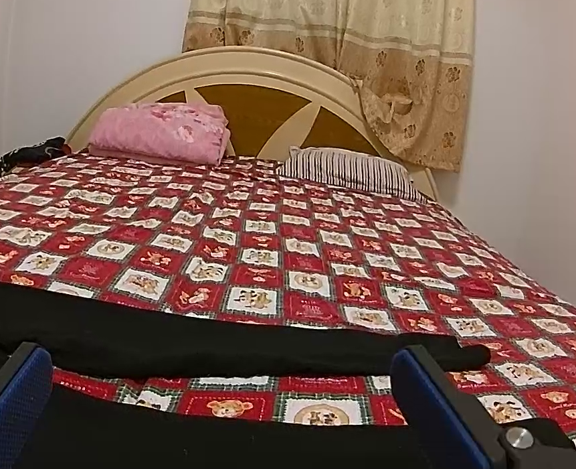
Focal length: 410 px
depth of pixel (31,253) Roughly 594 millimetres
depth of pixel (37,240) Roughly 648 millimetres
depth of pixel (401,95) Roughly 1871 millimetres
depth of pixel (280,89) Roughly 1865 millimetres
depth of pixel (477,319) Roughly 647 millimetres
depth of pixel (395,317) Roughly 615 millimetres
